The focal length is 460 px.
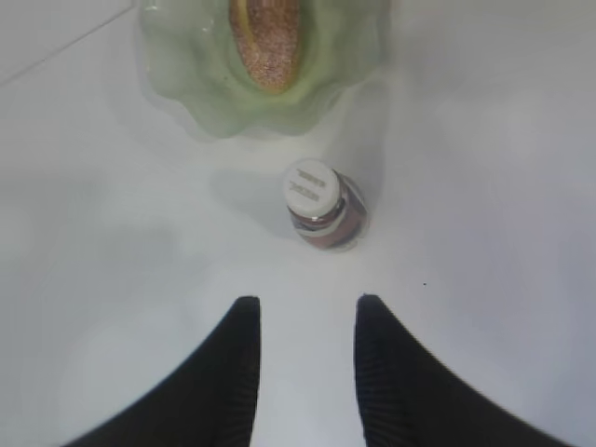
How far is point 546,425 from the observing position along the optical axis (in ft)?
1.183

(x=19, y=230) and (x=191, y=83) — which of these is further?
(x=19, y=230)

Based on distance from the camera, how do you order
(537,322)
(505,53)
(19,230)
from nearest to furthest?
(537,322) → (505,53) → (19,230)

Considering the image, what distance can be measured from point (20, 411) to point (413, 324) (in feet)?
1.238

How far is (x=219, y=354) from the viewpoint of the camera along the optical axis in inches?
3.47

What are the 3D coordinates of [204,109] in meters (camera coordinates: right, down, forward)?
(-0.084, -0.088, 0.408)

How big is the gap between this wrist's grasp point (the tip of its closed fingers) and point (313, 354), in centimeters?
29.6

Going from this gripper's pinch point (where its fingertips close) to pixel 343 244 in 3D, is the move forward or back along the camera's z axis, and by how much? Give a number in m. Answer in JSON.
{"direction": "forward", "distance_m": 0.217}

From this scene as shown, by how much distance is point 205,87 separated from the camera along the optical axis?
17.20 inches

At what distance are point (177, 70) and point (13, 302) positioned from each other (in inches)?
11.05

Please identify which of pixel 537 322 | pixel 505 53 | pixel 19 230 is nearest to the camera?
pixel 537 322

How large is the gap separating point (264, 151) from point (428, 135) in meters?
0.152

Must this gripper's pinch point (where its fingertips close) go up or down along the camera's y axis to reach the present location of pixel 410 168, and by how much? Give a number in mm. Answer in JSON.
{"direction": "up", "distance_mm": 67}

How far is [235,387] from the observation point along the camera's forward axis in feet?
0.277

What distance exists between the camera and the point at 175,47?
1.448 ft

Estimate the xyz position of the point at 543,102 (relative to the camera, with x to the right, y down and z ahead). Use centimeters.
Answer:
(20.9, -9.0, 39.6)

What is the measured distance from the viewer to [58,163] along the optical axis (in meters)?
0.473

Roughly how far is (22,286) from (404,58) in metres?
0.431

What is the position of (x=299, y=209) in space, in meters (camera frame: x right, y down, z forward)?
(0.000, 0.001, 0.254)

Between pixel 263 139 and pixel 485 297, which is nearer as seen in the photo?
pixel 485 297

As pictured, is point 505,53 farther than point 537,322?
Yes

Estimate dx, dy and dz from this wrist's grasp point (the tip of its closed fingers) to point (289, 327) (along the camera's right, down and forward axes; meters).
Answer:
(-0.011, 0.074, 0.287)

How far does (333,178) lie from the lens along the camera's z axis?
9.98 inches

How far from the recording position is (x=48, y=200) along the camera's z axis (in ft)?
1.537

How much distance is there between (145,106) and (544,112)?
37.1 cm

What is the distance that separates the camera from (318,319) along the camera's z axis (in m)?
0.403

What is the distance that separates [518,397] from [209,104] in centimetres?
35.6
